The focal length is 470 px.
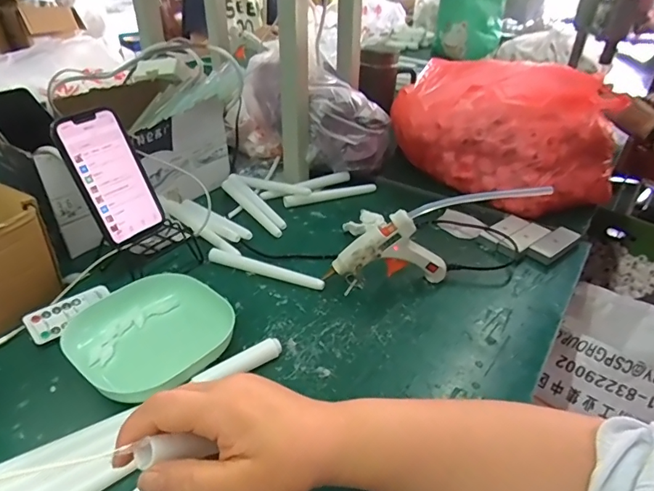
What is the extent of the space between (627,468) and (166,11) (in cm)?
216.4

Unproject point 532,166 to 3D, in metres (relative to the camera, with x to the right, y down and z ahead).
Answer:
(0.297, -0.113, 0.671)

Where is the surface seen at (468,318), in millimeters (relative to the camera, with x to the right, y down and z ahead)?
(157, 81, 516)

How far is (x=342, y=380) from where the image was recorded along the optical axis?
440mm

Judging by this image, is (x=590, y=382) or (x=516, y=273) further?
(x=590, y=382)

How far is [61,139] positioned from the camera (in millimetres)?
492

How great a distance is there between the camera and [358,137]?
0.742 m

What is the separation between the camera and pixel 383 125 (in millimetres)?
781

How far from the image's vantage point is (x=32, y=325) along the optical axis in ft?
1.545

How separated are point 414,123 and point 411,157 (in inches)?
2.57

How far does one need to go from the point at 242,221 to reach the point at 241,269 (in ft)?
0.402

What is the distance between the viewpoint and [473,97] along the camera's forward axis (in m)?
0.695

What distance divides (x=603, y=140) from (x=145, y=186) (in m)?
0.658

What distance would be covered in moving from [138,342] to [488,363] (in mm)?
352

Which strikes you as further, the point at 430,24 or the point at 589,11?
the point at 430,24

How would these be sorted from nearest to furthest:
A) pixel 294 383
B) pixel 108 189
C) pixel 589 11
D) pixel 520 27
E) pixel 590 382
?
pixel 294 383 → pixel 108 189 → pixel 590 382 → pixel 589 11 → pixel 520 27

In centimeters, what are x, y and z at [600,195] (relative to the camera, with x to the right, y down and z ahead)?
(42.2, -7.7, 72.0)

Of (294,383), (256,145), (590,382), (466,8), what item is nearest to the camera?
(294,383)

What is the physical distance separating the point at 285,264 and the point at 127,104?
16.19 inches

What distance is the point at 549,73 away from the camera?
701 mm

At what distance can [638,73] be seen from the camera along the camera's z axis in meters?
1.971

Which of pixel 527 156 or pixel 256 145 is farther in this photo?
pixel 256 145

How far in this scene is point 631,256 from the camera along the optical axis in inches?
54.88
